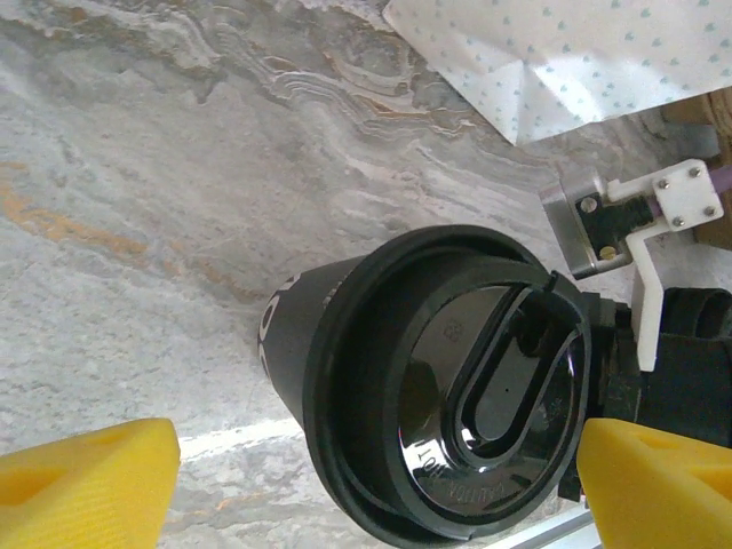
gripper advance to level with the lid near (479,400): 1.2 inches
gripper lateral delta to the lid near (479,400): right by 1.1 inches
